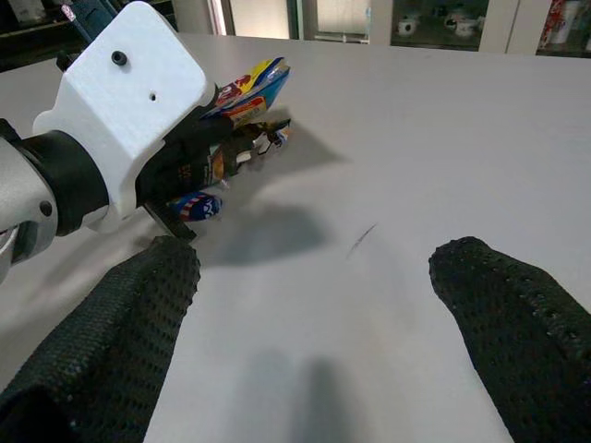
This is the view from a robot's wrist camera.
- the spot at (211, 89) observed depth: 0.152 m
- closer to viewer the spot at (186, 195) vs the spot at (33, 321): the spot at (33, 321)
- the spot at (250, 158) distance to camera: 0.310 m
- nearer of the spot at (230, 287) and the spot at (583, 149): the spot at (230, 287)
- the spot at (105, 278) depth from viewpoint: 0.075 m
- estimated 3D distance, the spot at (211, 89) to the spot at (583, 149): 0.270 m
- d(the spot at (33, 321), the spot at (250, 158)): 0.184 m
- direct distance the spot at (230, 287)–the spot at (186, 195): 0.080 m
